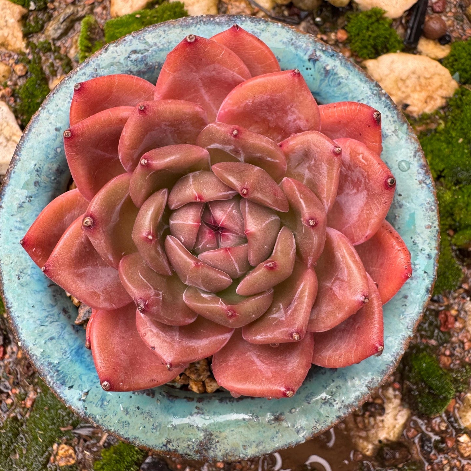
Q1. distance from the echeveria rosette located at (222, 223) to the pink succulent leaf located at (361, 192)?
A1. About 3.1cm.

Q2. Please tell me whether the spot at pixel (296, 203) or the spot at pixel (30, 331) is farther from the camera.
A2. The spot at pixel (30, 331) is deeper.

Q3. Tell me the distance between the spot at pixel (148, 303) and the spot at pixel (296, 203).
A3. ~3.7cm

